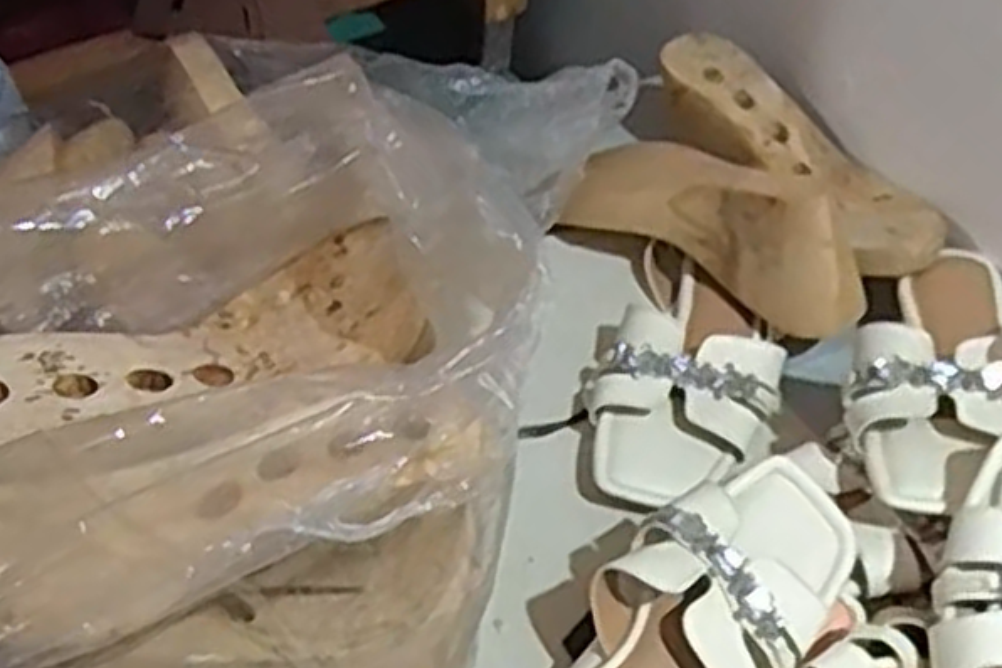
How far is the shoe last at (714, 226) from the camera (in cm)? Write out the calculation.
Edges: (584, 167), (865, 306)
Real span: about 19.7 cm
Span in pixels = sqrt((865 - 584)^2 + (306 - 167)^2) = 313 px
Focal length: about 1140 px
Depth = focal length * real span / span in pixels = 1140 * 19.7 / 313 = 71.8 cm
